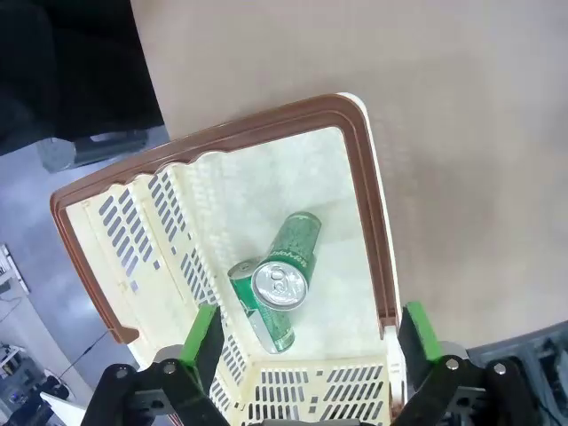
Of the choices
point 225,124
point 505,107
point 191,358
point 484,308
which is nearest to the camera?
point 191,358

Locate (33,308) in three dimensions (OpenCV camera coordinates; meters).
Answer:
(-2.280, 0.819, 2.227)

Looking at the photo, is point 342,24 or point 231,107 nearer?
point 342,24

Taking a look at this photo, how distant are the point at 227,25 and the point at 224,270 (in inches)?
12.82

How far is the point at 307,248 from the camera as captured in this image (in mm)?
324

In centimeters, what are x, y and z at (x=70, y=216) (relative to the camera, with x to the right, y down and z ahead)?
(-17.8, -0.2, 22.9)

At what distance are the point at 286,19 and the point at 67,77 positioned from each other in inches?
19.82

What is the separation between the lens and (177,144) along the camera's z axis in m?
0.177

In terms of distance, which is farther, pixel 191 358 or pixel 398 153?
pixel 398 153

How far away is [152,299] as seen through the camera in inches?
12.48

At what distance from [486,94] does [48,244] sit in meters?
2.404

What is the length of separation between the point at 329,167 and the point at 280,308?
168mm

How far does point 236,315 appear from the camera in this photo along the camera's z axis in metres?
0.475

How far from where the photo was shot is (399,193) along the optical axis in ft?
1.173

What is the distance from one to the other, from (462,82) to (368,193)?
0.244 m

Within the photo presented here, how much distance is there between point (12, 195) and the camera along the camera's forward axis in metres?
1.732

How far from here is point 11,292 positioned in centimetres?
226.5

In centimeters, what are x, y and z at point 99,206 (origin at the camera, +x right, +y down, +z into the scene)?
(-17.2, -1.2, 26.9)

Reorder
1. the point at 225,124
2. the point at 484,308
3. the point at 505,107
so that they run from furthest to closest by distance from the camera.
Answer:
1. the point at 484,308
2. the point at 505,107
3. the point at 225,124

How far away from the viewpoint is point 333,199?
0.375 meters

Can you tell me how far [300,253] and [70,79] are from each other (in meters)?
0.613

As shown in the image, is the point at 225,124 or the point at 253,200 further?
the point at 253,200

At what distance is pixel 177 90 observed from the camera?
368mm
